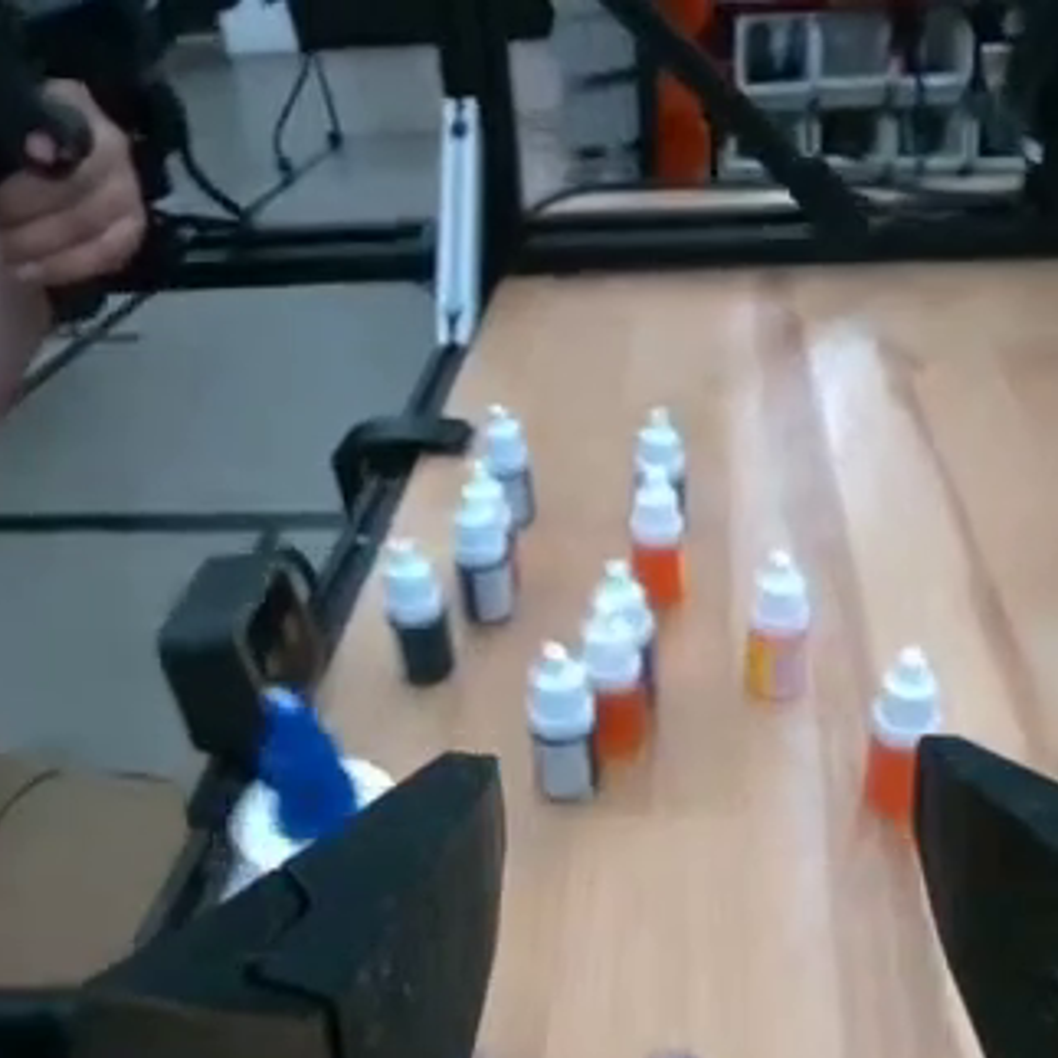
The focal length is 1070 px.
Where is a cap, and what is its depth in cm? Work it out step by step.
Location: (404, 574)
Opposite edges: (412, 542), (412, 623)
Apparent span = 623 - 542 = 81 px
Actual span ≈ 2.6 cm
Depth = focal length * actual span / apparent span = 1070 * 2.6 / 81 = 34.3 cm
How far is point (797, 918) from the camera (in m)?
0.270
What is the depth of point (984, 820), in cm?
9.0
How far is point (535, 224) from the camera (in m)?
0.696
